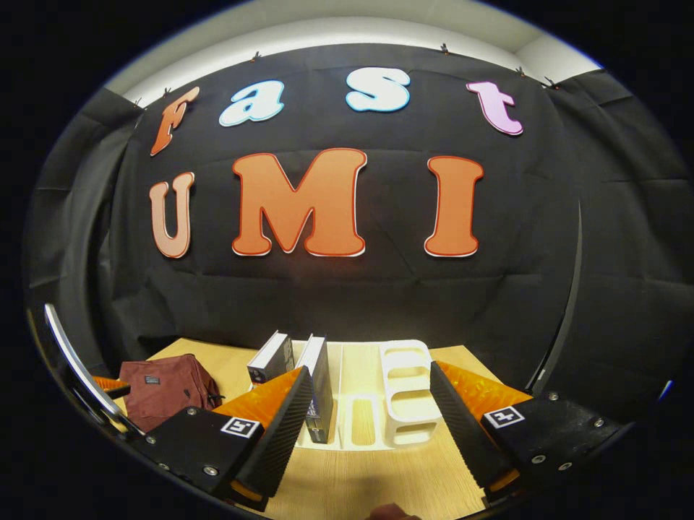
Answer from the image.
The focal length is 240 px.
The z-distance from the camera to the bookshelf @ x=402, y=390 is 13 inches.
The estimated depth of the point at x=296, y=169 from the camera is 21 inches.
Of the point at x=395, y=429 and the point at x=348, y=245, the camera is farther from the point at x=348, y=245.
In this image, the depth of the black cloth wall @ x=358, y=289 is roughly 24 inches.
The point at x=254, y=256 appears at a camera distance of 23 inches.
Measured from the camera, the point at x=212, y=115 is 20 inches away.
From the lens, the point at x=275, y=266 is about 23 inches away.
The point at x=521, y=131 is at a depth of 19 inches.
